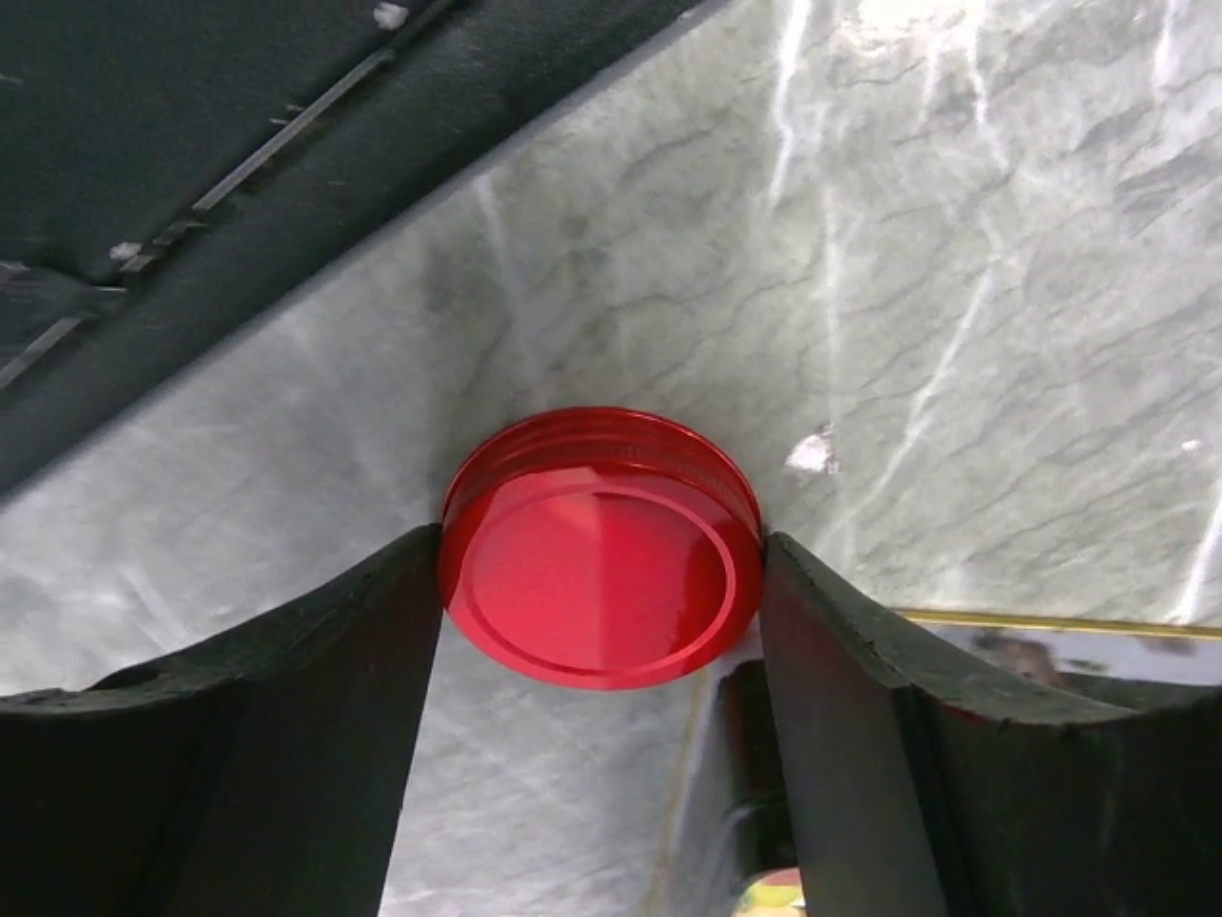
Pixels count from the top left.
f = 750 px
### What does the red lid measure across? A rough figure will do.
About 2 inches.

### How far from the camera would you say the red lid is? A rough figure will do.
Depth: 5 inches.

